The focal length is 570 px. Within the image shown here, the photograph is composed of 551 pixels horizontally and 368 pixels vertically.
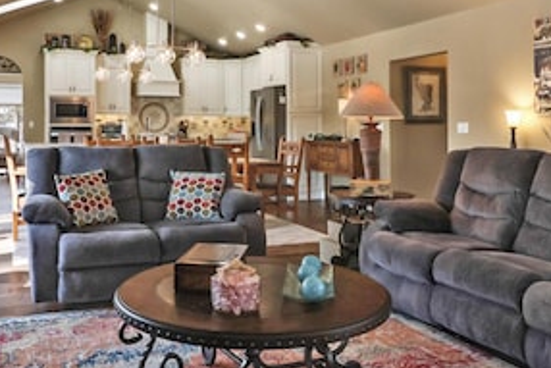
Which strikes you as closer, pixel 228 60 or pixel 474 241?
pixel 474 241

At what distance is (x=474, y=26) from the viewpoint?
247 inches

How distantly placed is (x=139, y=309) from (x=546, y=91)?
15.6 feet

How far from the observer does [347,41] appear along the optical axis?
27.8 feet

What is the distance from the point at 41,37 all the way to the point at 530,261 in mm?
9288

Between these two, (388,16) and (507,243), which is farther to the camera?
(388,16)

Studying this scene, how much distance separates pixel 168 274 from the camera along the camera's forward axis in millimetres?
2537

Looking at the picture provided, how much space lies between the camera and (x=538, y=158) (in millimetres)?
3558

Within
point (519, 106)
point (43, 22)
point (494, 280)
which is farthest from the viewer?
point (43, 22)

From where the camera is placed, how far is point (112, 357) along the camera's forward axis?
2796 millimetres

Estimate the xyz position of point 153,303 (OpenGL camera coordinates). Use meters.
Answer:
(-0.46, -0.44, -2.15)

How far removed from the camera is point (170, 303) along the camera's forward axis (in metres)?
2.15

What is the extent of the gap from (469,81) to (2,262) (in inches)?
199

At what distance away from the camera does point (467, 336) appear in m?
3.02

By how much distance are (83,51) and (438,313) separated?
26.9ft

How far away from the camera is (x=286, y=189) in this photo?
8050 mm

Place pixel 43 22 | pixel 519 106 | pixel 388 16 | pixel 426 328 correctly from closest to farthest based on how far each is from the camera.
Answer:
pixel 426 328 < pixel 519 106 < pixel 388 16 < pixel 43 22

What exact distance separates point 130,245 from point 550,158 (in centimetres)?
256

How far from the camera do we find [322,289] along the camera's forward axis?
2.19 m

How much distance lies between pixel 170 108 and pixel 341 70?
3.63 m

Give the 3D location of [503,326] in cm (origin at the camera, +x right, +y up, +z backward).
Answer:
(104, -65, -279)

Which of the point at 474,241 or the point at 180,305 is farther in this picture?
the point at 474,241

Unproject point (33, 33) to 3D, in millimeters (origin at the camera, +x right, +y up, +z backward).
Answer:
(-4340, 2696, -9842)
